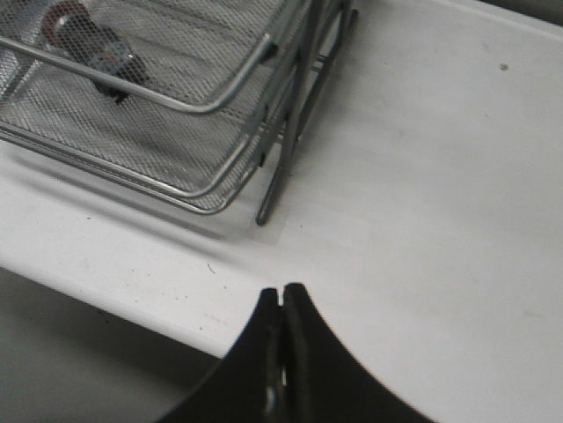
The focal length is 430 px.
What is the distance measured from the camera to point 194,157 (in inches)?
15.92

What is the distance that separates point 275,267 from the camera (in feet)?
1.22

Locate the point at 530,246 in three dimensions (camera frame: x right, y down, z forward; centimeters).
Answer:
(22.5, 4.0, 39.1)

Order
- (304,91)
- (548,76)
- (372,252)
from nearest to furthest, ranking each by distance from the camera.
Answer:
1. (304,91)
2. (372,252)
3. (548,76)

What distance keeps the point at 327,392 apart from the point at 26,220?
38.6 centimetres

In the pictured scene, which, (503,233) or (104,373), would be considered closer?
(503,233)

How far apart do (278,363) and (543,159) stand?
0.44 metres

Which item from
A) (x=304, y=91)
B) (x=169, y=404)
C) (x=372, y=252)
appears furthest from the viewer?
(x=169, y=404)

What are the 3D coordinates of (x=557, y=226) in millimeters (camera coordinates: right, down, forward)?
(255, 23, 400)

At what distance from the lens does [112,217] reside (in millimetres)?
383

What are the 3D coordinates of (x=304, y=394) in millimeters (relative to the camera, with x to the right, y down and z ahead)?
(4, 29, 67)

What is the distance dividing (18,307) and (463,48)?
112.7cm

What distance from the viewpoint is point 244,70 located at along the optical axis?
236 millimetres

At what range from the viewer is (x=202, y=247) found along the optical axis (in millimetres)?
376

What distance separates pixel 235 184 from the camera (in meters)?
0.34

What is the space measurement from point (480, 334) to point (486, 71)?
280 mm

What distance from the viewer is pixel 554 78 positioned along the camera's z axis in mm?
472

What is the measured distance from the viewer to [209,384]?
0.07 meters

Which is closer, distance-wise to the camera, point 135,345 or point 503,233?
point 503,233

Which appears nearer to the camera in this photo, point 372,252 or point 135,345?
point 372,252

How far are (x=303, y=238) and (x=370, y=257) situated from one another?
61 millimetres

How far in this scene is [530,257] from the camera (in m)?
0.39

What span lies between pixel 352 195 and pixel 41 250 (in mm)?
275
